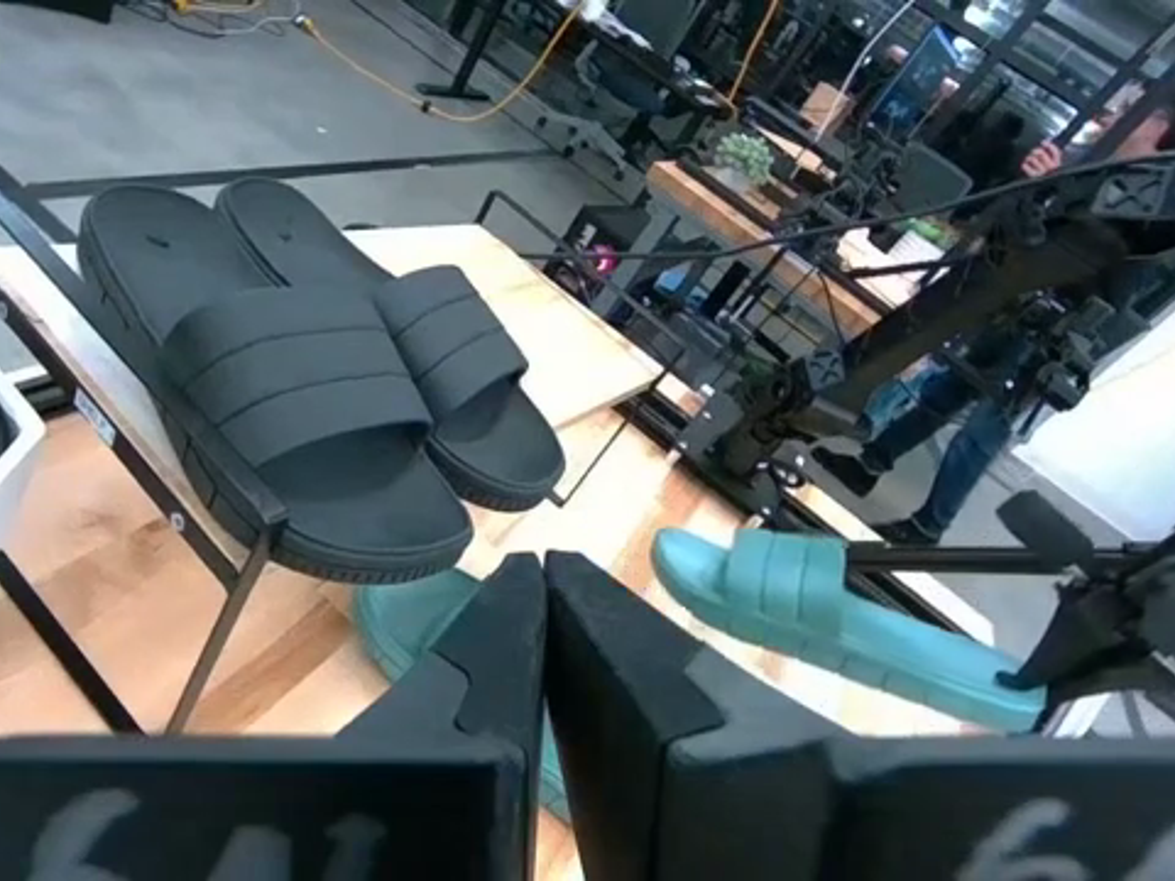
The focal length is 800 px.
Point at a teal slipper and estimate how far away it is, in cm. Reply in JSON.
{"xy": [887, 652], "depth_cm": 52.1}
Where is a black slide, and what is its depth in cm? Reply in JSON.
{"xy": [265, 363], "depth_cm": 29.4}
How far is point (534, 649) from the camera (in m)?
0.07
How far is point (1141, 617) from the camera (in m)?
0.45
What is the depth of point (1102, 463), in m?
3.70
